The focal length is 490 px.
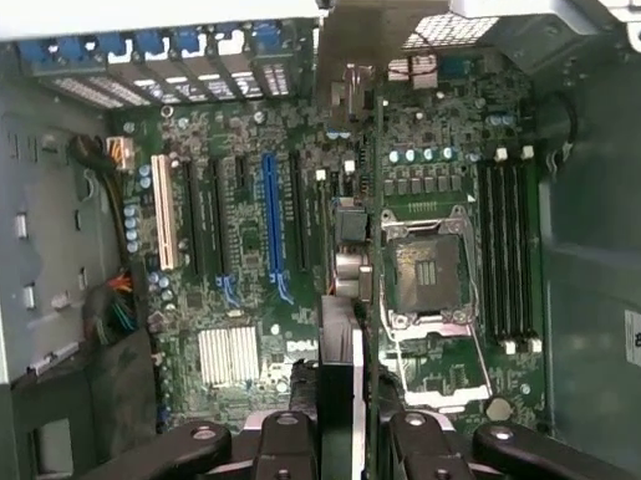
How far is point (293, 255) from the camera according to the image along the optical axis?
0.379 meters

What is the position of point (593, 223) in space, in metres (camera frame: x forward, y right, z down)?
(0.306, 0.171, -0.011)

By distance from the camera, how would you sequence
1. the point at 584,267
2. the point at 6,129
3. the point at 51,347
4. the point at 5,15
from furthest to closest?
1. the point at 584,267
2. the point at 51,347
3. the point at 6,129
4. the point at 5,15

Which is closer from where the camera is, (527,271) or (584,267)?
(584,267)

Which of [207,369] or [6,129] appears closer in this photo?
[6,129]

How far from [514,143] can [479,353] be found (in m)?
0.165

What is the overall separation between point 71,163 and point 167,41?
114 millimetres

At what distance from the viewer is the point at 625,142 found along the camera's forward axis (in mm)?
261

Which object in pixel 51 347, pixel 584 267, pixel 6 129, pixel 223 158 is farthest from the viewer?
pixel 223 158

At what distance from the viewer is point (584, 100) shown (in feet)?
1.001

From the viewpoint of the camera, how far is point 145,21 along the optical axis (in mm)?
222

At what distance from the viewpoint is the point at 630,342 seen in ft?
0.902

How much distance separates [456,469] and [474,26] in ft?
0.926

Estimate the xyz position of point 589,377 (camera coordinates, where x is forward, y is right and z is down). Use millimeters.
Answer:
(326, 179, 91)

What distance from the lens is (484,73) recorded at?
1.215 feet

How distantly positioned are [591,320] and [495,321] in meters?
0.077

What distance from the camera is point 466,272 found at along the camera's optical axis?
1.254 ft

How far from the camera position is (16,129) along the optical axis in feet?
0.847

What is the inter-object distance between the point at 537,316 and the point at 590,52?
0.664 feet

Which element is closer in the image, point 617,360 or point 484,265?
point 617,360

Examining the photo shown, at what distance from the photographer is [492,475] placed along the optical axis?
96 millimetres

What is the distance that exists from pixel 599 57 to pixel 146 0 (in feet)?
0.788

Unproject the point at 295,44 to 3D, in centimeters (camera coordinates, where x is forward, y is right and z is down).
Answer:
(27.0, -1.4, -10.9)
